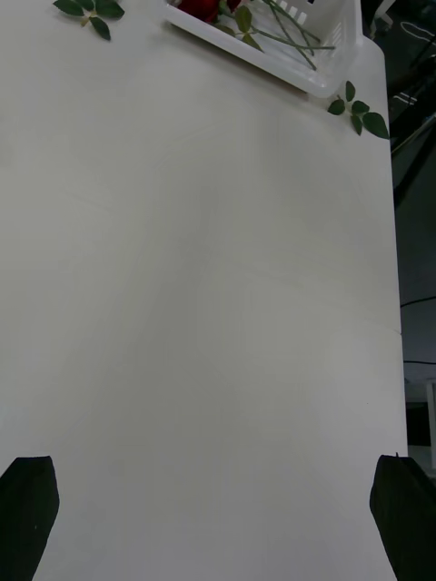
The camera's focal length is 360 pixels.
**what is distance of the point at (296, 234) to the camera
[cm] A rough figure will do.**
52 centimetres or so.

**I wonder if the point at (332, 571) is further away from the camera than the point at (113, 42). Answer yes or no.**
No.

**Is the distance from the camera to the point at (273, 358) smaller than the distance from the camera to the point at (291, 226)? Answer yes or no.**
Yes.

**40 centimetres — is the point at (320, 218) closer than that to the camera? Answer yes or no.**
No.

